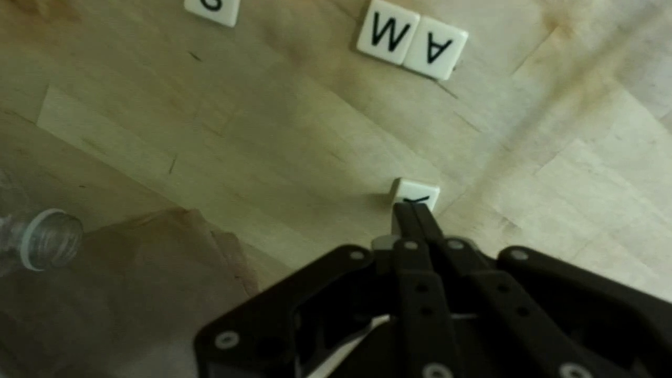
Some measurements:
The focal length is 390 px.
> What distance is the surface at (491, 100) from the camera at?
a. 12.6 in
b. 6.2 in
b. 6.2 in
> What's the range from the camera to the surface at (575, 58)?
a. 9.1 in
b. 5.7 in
b. 5.7 in
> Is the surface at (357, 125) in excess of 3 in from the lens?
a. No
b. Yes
b. Yes
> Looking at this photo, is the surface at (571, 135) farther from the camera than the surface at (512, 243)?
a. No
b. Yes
a. No
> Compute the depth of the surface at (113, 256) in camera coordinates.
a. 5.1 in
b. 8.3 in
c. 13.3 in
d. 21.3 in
b. 8.3 in
